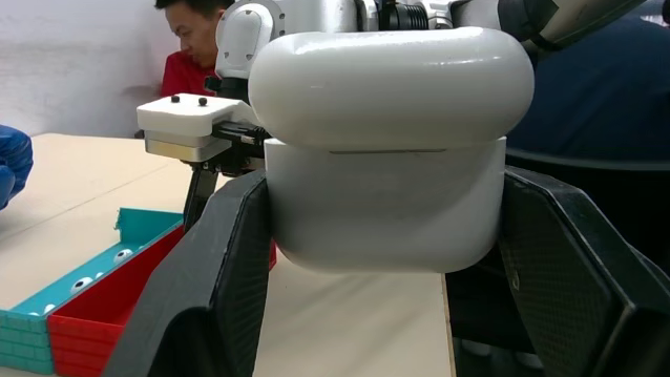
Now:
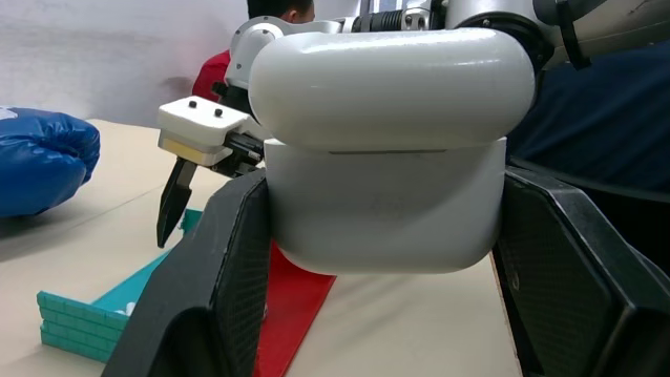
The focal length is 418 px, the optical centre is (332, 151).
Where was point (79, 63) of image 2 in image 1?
[28, 76]
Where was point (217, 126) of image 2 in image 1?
moved
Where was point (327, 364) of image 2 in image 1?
hidden
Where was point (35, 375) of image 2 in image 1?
out of view
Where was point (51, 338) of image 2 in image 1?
out of view
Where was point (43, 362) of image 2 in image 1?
out of view
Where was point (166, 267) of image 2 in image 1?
on the gripper
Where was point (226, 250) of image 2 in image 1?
on the gripper
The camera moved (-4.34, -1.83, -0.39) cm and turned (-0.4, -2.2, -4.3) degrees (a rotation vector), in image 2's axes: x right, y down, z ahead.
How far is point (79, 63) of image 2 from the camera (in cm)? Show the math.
In image 1: (28, 76)
Lens distortion: small
Corrected for the turn = (28, 76) rotated by (0.4, 2.2, 4.3) degrees = (58, 54)
Shift in x = 58 - 79 = -21 px
Pixels from centre = 58 - 332 = -274 px
Depth = (focal length * move right - pixels from centre * move ahead) / shift = (418 * (-4.34) - (-274) * (-0.39)) / (-21) = (-1814.12 - 106.86) / (-21) = -1920.98 / (-21) = 91.5 cm
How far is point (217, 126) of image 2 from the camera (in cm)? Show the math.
In image 1: it moved, so can't triangulate
Depth by eye ≈ 25.7 cm
